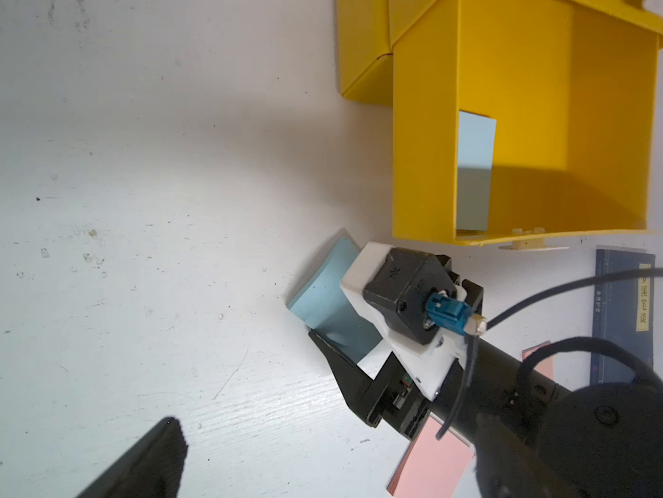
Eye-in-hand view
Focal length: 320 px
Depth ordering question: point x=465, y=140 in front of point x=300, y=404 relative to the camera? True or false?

True

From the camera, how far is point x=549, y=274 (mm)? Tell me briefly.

Its depth is about 394 millimetres.

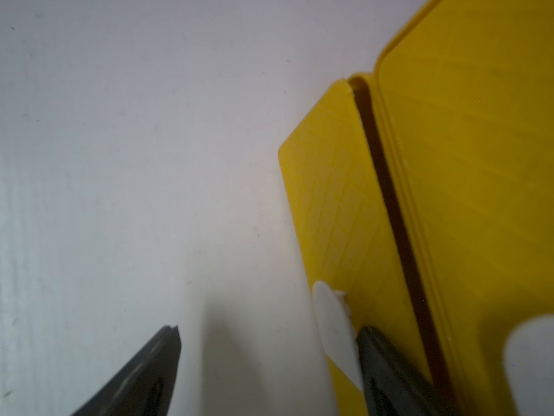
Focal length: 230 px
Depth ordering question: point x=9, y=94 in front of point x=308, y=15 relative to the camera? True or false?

True

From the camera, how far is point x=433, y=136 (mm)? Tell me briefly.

Its depth is about 70 millimetres.

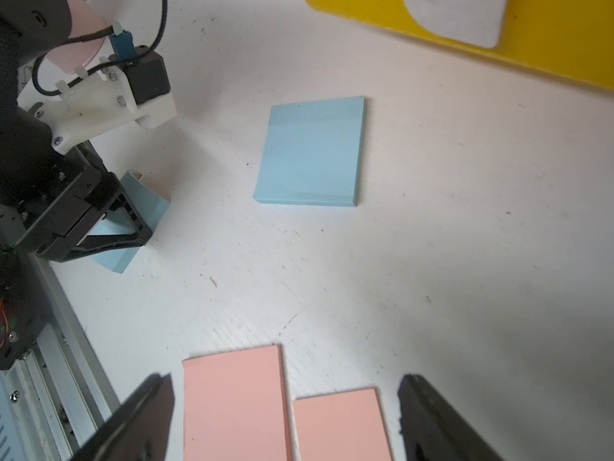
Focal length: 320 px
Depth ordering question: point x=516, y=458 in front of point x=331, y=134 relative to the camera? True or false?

True

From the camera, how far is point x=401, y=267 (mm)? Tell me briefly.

Its depth is about 202 millimetres.

